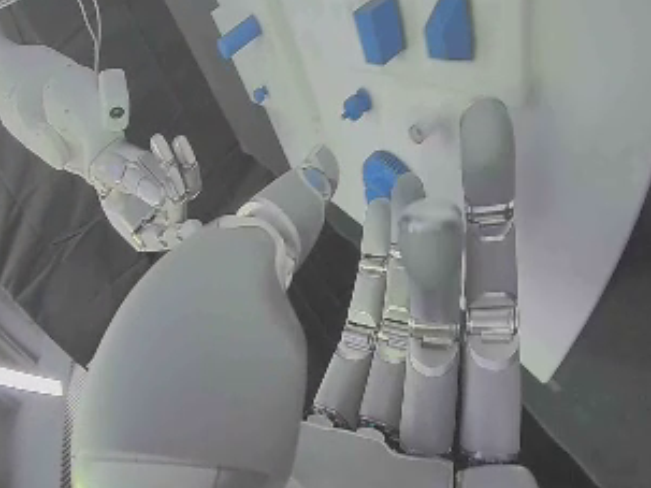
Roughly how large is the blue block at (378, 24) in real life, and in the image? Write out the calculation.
Real size ≈ 2.2 cm
Edge pixels: (374, 0), (386, 61)
Apparent size = sqrt((386 - 374)^2 + (61 - 0)^2) = 62 px
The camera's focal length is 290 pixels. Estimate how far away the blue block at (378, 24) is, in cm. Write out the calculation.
Distance = focal length * real size / apparent size = 290 * 2.2 / 62 = 10.3 cm
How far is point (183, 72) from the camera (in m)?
1.021
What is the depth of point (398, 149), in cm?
18.5
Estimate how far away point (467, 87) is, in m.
0.101
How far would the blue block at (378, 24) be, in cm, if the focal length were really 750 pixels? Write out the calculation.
Distance = focal length * real size / apparent size = 750 * 2.2 / 62 = 26.6 cm
